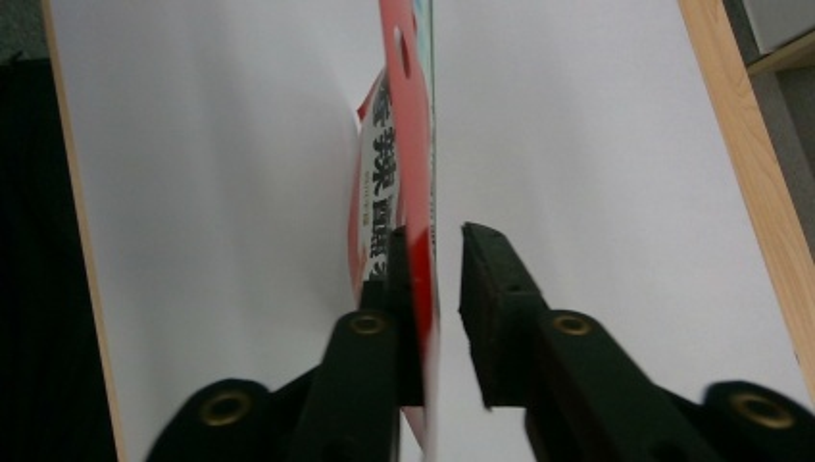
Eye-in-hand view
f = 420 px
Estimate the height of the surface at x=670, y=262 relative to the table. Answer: It's 0.0 centimetres up.
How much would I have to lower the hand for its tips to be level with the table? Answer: I'd estimate 16.8 centimetres.
